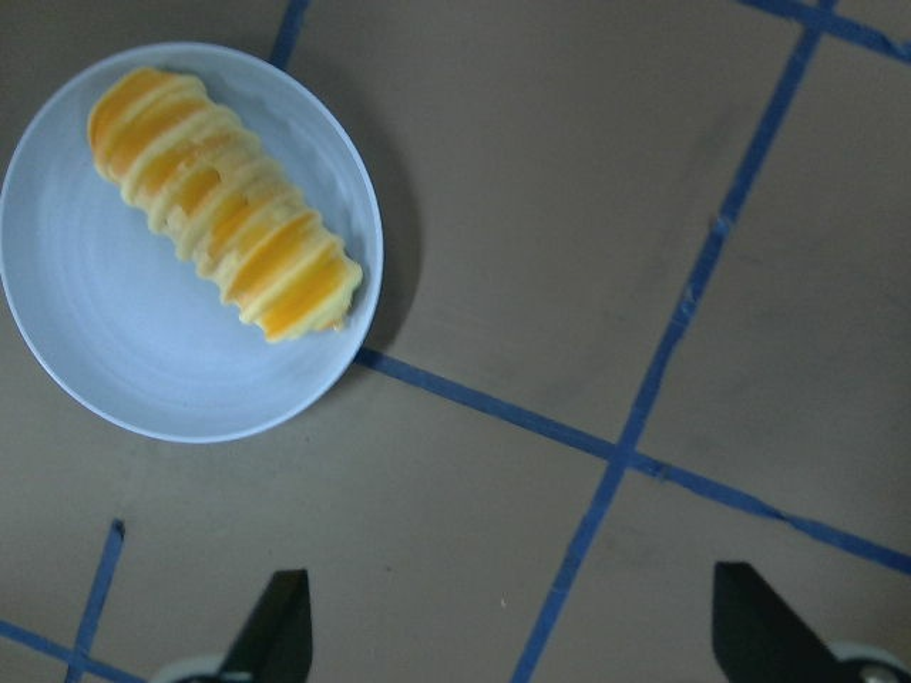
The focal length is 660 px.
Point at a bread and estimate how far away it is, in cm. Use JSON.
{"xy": [178, 152], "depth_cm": 30.5}
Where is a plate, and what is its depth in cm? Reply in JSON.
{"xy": [118, 319], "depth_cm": 35.9}
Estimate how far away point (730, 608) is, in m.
0.135
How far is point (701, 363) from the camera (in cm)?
34.4
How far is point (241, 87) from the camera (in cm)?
32.8
